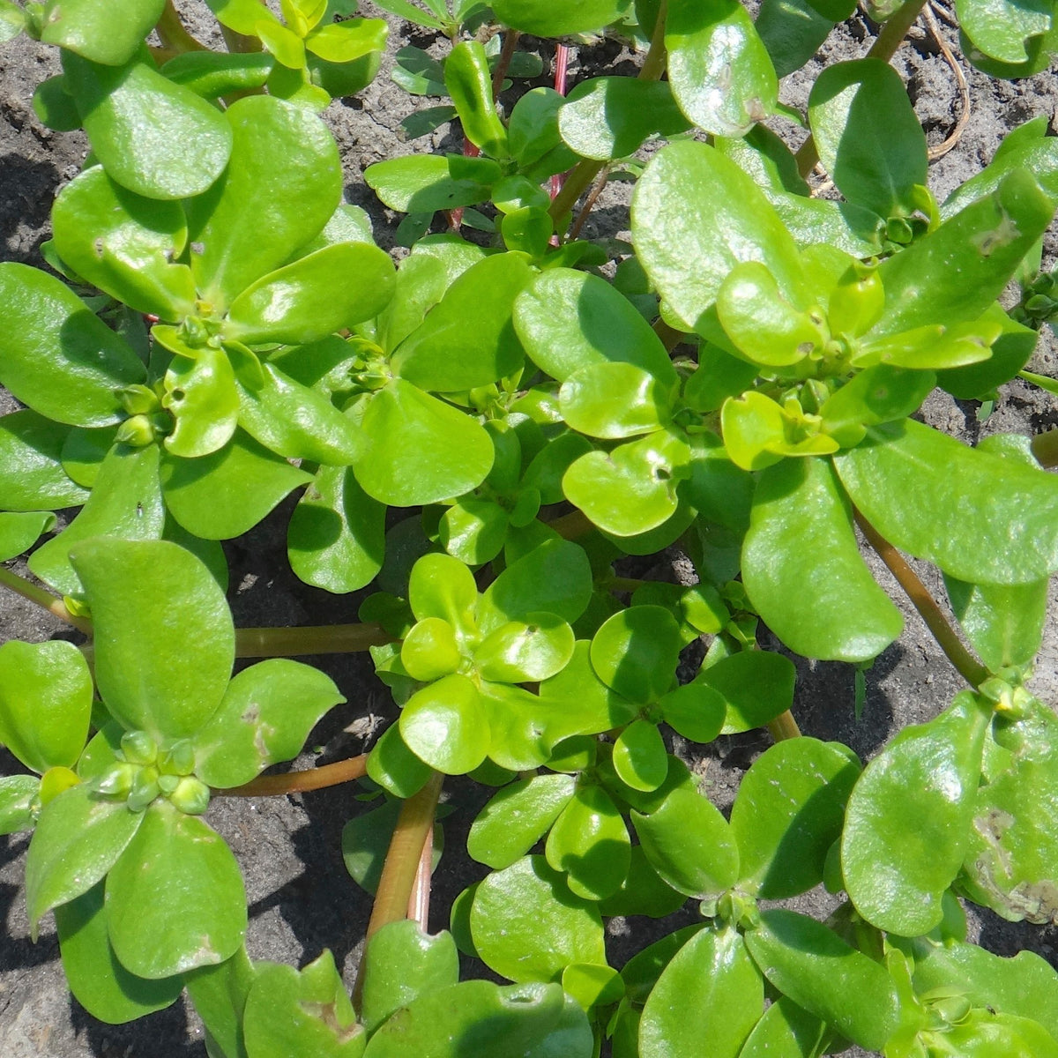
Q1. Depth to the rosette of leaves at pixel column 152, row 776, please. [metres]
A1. 0.172 m

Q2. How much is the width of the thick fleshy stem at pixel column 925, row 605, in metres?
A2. 0.003 m

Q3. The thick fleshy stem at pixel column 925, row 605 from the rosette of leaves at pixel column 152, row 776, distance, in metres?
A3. 0.102 m

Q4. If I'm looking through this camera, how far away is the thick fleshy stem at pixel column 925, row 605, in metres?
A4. 0.191 m

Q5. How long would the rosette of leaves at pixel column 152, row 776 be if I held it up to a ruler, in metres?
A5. 0.057 m

